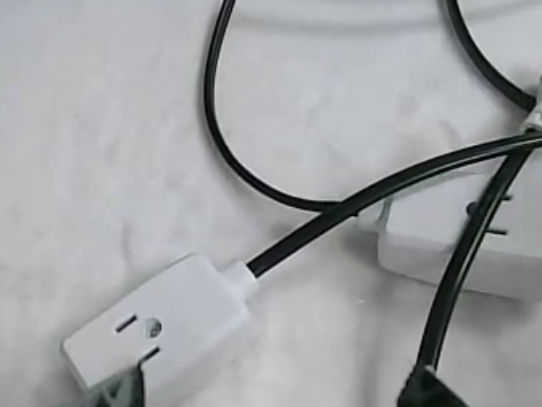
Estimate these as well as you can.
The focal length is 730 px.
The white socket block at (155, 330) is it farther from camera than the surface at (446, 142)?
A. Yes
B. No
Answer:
B
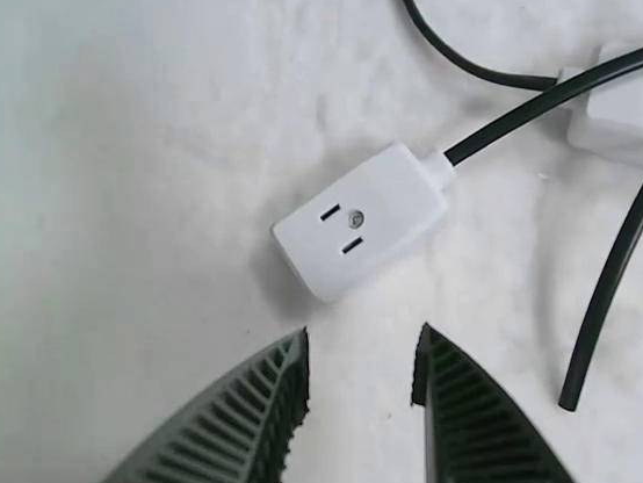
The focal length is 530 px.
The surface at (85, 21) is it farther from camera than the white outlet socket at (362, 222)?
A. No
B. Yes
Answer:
B
